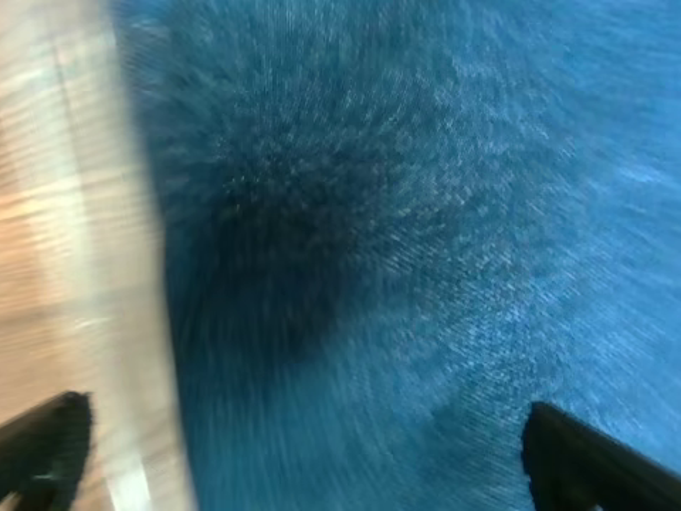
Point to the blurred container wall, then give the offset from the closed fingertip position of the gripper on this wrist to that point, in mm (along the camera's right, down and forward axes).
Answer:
(125, 284), offset (-128, -16, 187)

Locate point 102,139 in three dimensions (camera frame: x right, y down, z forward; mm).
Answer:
(-142, -69, 264)

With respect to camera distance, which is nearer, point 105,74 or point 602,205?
point 105,74

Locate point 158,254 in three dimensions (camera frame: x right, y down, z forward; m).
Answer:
(-0.114, 0.000, 0.280)

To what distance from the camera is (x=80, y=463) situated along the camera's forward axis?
90 mm

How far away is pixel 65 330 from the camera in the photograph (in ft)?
0.931

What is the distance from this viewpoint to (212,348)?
0.967ft

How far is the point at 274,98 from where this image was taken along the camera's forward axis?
0.878ft

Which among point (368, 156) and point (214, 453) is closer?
point (368, 156)

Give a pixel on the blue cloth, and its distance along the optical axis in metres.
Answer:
(417, 213), 0.286 metres

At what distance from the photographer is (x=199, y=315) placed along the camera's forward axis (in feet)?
0.951

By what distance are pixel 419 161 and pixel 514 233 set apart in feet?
0.245

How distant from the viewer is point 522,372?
0.309m

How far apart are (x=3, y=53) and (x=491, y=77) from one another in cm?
28.3

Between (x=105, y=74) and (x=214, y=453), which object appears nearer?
(x=105, y=74)

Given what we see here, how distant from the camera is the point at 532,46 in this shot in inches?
10.77

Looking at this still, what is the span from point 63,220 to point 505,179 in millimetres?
272

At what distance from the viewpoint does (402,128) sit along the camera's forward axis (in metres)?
0.277

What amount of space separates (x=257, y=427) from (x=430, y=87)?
9.53 inches
